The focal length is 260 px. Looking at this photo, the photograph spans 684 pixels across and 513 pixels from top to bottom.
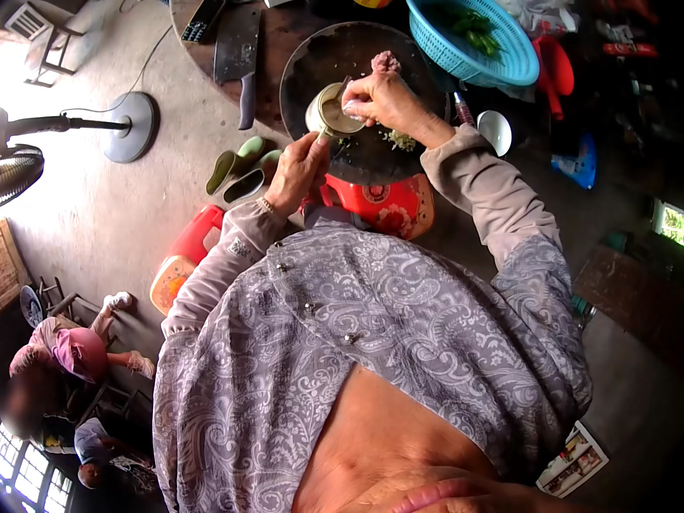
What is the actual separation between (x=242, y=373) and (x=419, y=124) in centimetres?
31.8

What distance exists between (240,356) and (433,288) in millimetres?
176

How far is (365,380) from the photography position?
17.4cm

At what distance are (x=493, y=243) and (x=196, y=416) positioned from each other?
36.8cm

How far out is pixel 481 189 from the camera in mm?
288

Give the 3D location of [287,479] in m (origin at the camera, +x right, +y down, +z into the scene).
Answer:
(-0.033, 0.144, 0.122)

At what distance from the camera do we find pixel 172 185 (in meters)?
1.065

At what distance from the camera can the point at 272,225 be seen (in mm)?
336

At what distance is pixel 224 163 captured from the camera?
87.3cm

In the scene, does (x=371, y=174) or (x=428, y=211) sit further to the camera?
(x=428, y=211)

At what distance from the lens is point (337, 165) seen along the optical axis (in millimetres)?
510

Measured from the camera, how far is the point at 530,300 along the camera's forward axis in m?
0.208

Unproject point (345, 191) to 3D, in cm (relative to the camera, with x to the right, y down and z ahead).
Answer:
(1.2, -22.0, 88.4)

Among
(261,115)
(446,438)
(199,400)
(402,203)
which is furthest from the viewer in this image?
(402,203)

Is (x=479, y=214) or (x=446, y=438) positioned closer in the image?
(x=446, y=438)

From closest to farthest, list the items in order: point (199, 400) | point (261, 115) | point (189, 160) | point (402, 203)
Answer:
point (199, 400)
point (261, 115)
point (402, 203)
point (189, 160)

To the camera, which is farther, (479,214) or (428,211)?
(428,211)

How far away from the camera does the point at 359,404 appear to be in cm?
15.9

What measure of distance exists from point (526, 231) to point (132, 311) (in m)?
1.776

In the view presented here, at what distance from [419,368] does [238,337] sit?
149 mm

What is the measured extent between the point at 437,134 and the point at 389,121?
0.061 metres

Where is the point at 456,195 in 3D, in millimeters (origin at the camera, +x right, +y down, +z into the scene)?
(163, -85, 342)

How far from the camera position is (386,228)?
88.7 cm
